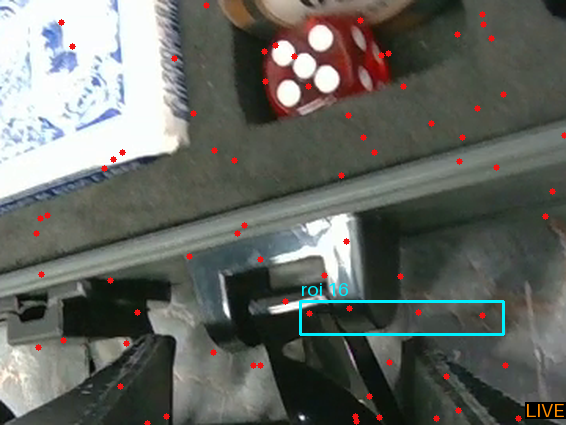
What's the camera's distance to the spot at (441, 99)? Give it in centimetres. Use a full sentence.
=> From the viewpoint of this photo, the spot at (441, 99) is 10.1 centimetres away.
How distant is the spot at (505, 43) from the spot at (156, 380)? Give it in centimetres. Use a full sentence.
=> The actual distance between the spot at (156, 380) and the spot at (505, 43) is close to 8.5 centimetres.
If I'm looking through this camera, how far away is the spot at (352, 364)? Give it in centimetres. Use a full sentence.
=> The spot at (352, 364) sits 12.3 centimetres from the camera.
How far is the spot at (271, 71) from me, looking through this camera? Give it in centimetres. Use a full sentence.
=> Looking through the camera, the spot at (271, 71) is about 12.3 centimetres away.
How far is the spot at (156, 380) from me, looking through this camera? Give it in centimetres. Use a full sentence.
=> In camera coordinates, the spot at (156, 380) has a depth of 13.0 centimetres.
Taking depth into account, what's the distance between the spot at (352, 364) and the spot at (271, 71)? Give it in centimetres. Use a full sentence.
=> The spot at (352, 364) and the spot at (271, 71) sit about 5.5 centimetres from each other.
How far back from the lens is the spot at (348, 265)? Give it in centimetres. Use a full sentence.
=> The distance between the camera and the spot at (348, 265) comes out to 10.9 centimetres.
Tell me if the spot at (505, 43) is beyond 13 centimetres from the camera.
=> nope
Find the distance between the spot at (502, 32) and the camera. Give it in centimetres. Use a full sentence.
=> The spot at (502, 32) sits 9.8 centimetres from the camera.
